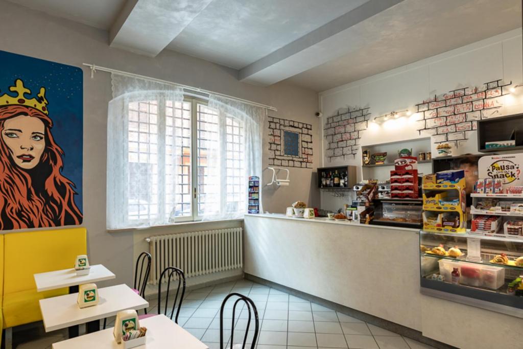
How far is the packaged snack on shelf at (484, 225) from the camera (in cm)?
239.6
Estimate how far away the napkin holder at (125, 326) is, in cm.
150.3
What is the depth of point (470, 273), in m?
2.359
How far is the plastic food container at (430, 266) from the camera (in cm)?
259.0
